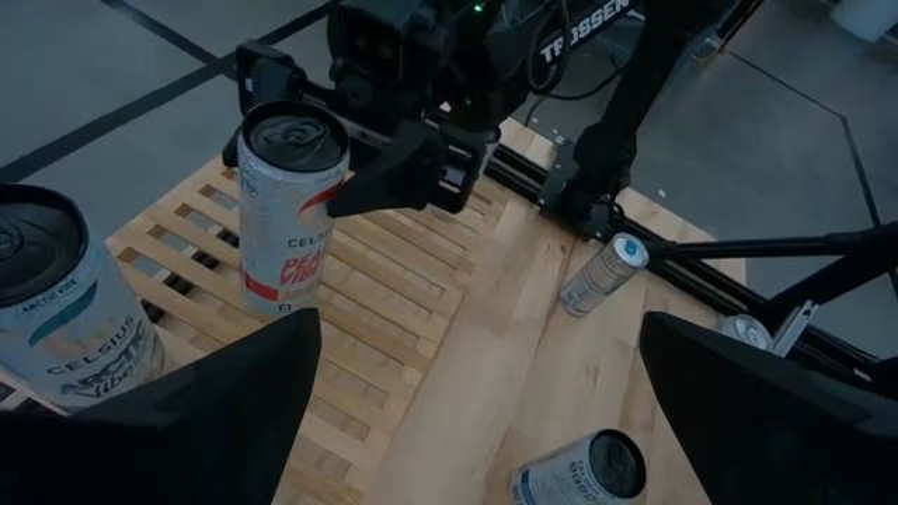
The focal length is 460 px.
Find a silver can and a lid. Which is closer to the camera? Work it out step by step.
Silver can: at (615, 264), depth ≈ 57.4 cm
Lid: at (42, 223), depth ≈ 16.9 cm
Comparison: 16.9 < 57.4
Closer: lid
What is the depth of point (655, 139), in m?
2.806
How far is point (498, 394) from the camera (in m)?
0.551
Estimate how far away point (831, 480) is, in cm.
6.2
